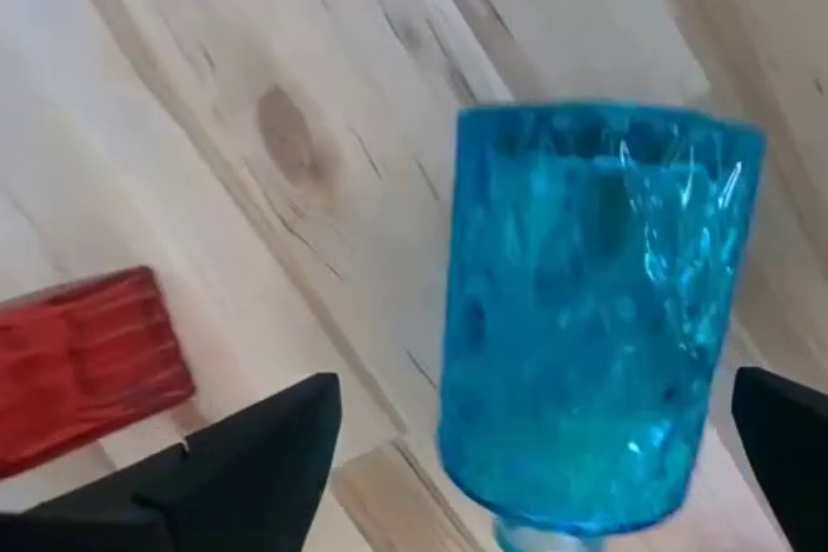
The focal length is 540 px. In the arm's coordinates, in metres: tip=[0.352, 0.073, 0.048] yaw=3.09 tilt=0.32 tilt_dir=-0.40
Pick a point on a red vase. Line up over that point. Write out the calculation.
Red vase: at (64, 361)
Going straight down, the gripper lands at: (541, 389)
Offset right in the image ≈ -0.148 m
Offset up in the image ≈ -0.014 m (as if seen from straight overhead; perspective puts the point's pixel above the landing spot)
Image right, in the arm's axes = (cos(yaw), sin(yaw)) = (cos(3.09), sin(3.09)) = (-0.999, 0.052)
Image up, in the arm's axes = (-sin(yaw), cos(yaw)) = (-0.052, -0.999)
Move = offset right × image right + offset up × image up = -0.148 × (-0.999, 0.052) + (-0.014) × (-0.052, -0.999) = (0.149, 0.006) m
Goal = tip + move = (0.352, 0.073) + (0.149, 0.006) = (0.501, 0.079) m
Distance to move = √(0.149² + 0.006²) = 0.149 m
Lined up before moving (within 0.02 m)? 0.149 ≥ 0.02, so no
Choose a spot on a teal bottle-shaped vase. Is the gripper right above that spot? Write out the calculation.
Teal bottle-shaped vase: at (603, 189)
Going straight down, the gripper lands at: (541, 389)
Offset right in the image ≈ 0.011 m
Offset up in the image ≈ 0.041 m
Image right, in the arm's axes = (cos(yaw), sin(yaw)) = (cos(3.09), sin(3.09)) = (-0.999, 0.052)
Image up, in the arm's axes = (-sin(yaw), cos(yaw)) = (-0.052, -0.999)
Move = offset right × image right + offset up × image up = 0.011 × (-0.999, 0.052) + 0.041 × (-0.052, -0.999) = (-0.013, -0.040) m
Goal = tip + move = (0.352, 0.073) + (-0.013, -0.040) = (0.339, 0.033) m
Distance to move = √((-0.013)² + (-0.040)²) = 0.042 m
Lined up (within 0.02 m)? 0.042 ≥ 0.02, so no
